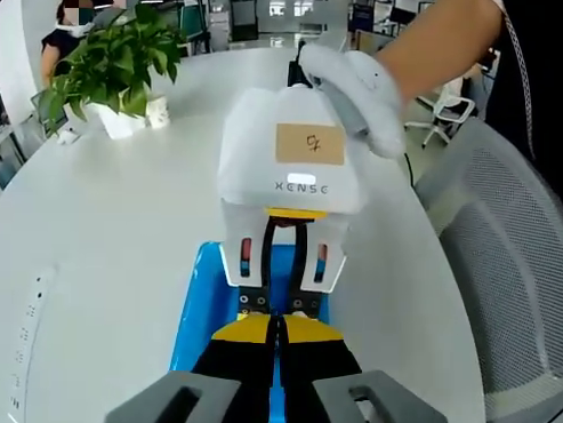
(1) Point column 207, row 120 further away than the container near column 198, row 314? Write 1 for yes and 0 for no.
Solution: 1
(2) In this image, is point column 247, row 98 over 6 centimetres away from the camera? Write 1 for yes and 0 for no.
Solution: 1
